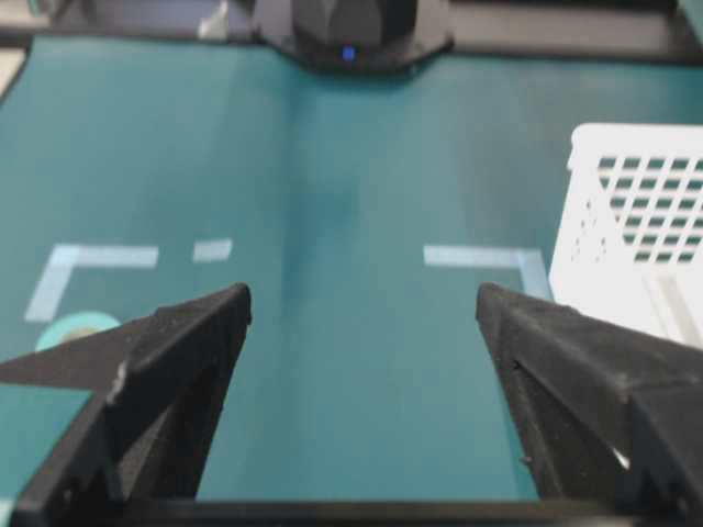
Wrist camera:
the tape near column 75, row 327 distance from lens: 45.4 cm.
camera-to-surface at column 52, row 335 distance: 44.9 cm.
the surface at column 23, row 457 depth: 7.8 cm.
the surface at column 670, row 130 camera range: 43.3 cm.
the surface at column 247, row 485 distance to camera: 39.7 cm.
depth diff the surface at column 573, row 161 - the surface at column 599, row 345: 33.7 cm.
distance camera to the surface at column 357, row 60: 67.4 cm.
est. distance the surface at column 599, row 345 to the tape near column 75, row 327: 40.7 cm.
